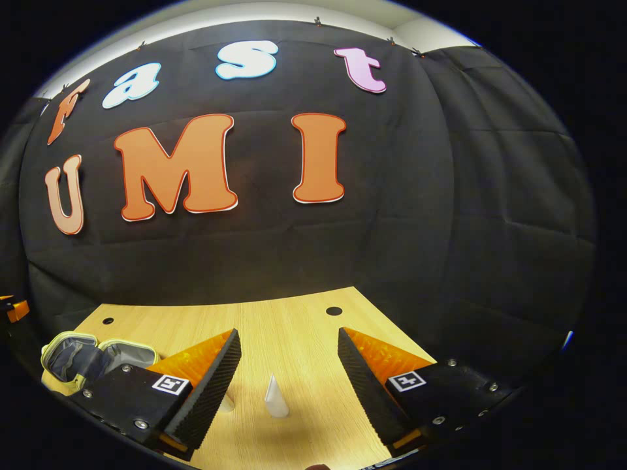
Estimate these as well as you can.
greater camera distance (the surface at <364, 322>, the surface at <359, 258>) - The surface at <359, 258>.
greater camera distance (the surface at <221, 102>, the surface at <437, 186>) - The surface at <437, 186>.
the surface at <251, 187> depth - 54.3 cm.
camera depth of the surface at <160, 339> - 42.6 cm.
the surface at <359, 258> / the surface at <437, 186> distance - 41.4 cm.
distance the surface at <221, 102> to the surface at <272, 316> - 74.7 cm.
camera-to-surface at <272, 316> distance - 60.4 cm.
